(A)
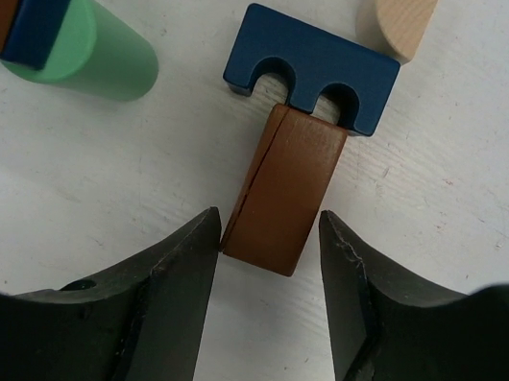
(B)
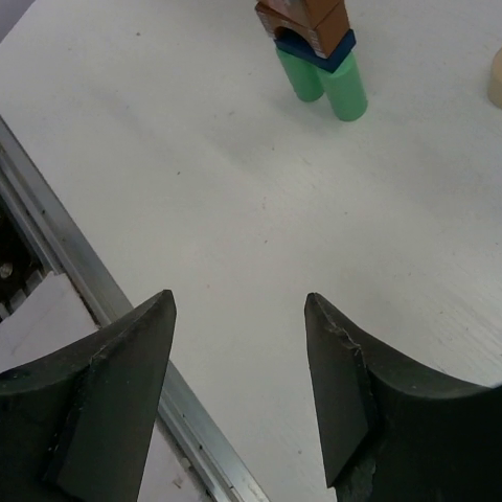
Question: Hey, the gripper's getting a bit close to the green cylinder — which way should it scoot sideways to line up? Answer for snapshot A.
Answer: left

